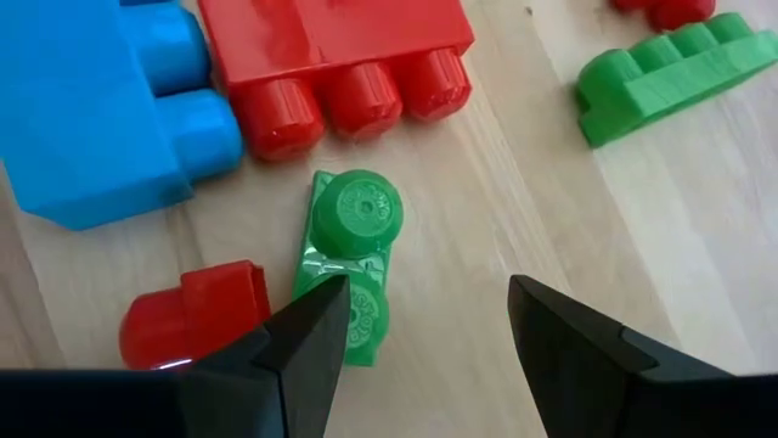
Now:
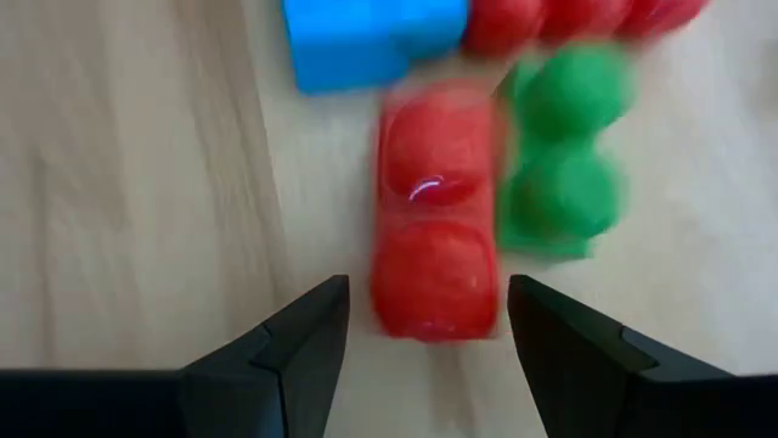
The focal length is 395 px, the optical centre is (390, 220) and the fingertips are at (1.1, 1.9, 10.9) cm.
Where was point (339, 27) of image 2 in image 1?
[84, 187]
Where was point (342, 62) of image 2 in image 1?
[105, 204]
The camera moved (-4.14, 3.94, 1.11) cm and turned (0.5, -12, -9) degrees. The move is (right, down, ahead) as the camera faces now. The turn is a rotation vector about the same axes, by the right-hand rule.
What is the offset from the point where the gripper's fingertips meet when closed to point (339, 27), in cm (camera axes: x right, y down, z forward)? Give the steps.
Match in image 1: (84, 187)
Lens distortion: small
With the camera's turn undone = (84, 187) rotated by (-0.5, 12, 9) degrees = (207, 159)
Shift in x = 207 - 339 = -132 px
Pixels from centre = 207 - 390 = -183 px
Depth = (focal length * move right - pixels from centre * move ahead) / shift = (395 * (-4.14) - (-183) * 1.11) / (-132) = (-1635.3 - (-203.13)) / (-132) = -1432.17 / (-132) = 10.8 cm
Right of the camera = (x - centre x) * depth / focal length = (339 - 390) * 10.8 / 395 = -1.4 cm
Down from the camera = (y - centre y) * depth / focal length = (27 - 220) * 10.8 / 395 = -5.3 cm
Offset = (right, down, depth) - fingertips = (-1.4, -5.3, 10.8) - (1.1, 1.9, 10.9) = (-2.5, -7.2, -0.1) cm
Is that point where the fingertips would close? no
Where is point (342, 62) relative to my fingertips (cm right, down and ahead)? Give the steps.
Match in image 1: (105, 204)
Lens distortion: small
With the camera's turn undone = (105, 204) rotated by (-0.5, 12, 9) degrees = (220, 176)
Shift in x = 220 - 342 = -122 px
Pixels from centre = 220 - 390 = -170 px
Depth = (focal length * move right - pixels from centre * move ahead) / shift = (395 * (-4.14) - (-170) * 1.11) / (-122) = (-1635.3 - (-188.7)) / (-122) = -1446.6 / (-122) = 11.9 cm
Right of the camera = (x - centre x) * depth / focal length = (342 - 390) * 11.9 / 395 = -1.4 cm
Down from the camera = (y - centre y) * depth / focal length = (62 - 220) * 11.9 / 395 = -4.8 cm
Offset = (right, down, depth) - fingertips = (-1.4, -4.8, 11.9) - (1.1, 1.9, 10.9) = (-2.5, -6.7, 1.0) cm
Is that point where the fingertips would close? no
